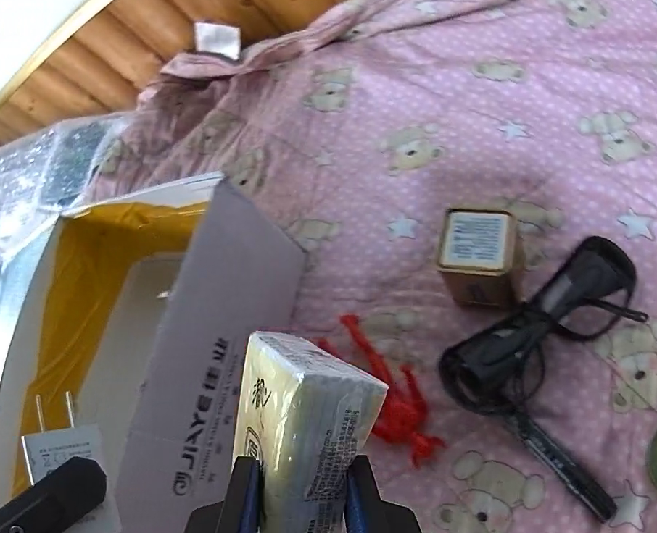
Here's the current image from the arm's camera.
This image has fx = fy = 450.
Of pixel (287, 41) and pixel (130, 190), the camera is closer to pixel (287, 41).
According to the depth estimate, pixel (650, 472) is 18.4 cm from the camera.
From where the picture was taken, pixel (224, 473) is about 27.9 cm away.
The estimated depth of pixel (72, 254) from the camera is 39.9 cm.
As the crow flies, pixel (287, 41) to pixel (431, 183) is 26.9 cm.
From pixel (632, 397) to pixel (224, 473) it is 27.3 cm.
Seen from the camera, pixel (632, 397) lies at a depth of 21.1 cm.
